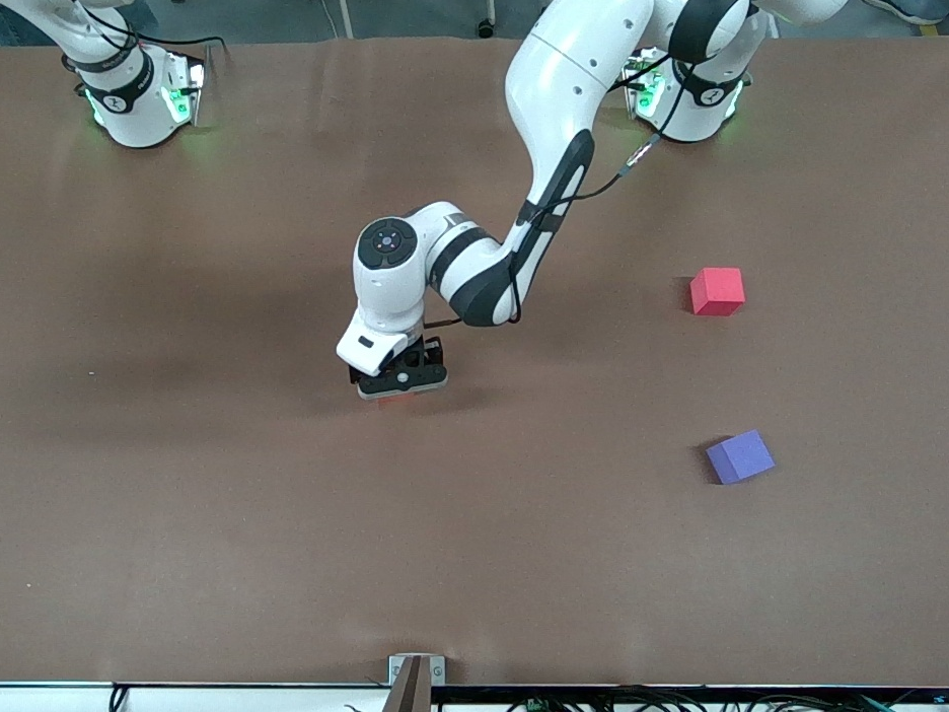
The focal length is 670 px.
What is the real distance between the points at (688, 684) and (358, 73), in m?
1.203
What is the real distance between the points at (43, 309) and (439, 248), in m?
0.777
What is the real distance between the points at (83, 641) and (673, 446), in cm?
94.9
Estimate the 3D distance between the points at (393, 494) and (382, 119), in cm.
71.8
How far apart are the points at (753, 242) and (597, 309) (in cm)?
31.6
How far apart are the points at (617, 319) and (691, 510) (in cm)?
33.2
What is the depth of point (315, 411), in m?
1.105
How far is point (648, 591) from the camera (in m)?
0.994
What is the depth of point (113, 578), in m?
1.014
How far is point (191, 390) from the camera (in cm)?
112.2
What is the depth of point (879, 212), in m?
1.224
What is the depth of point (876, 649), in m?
0.960
